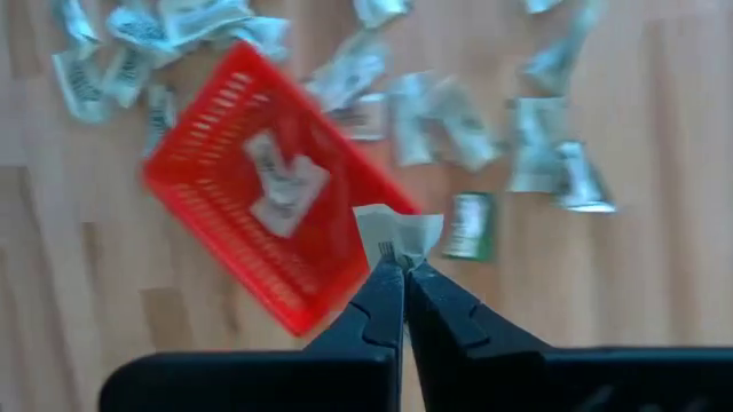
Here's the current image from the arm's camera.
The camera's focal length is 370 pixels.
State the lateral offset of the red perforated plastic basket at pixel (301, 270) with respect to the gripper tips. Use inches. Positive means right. -2.5
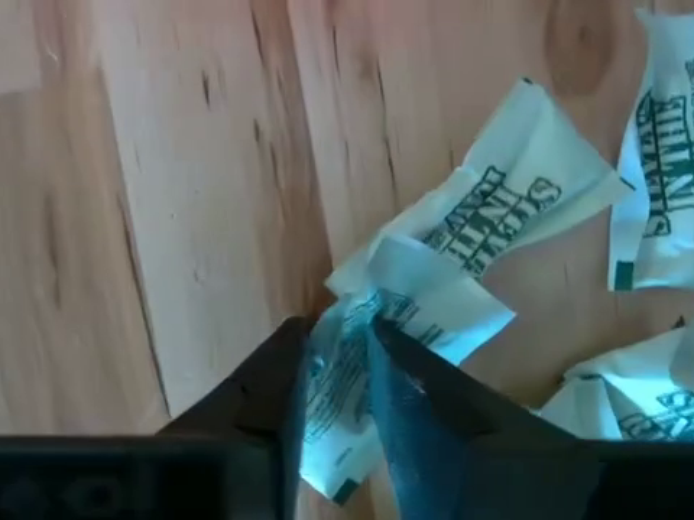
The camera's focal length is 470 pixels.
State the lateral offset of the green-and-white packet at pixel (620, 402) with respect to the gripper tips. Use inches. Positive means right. 2.4
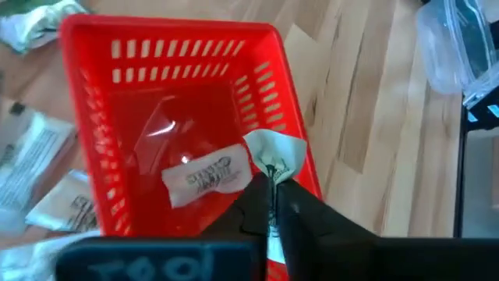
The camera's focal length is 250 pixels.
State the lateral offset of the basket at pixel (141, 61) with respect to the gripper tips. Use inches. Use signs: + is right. -2.8
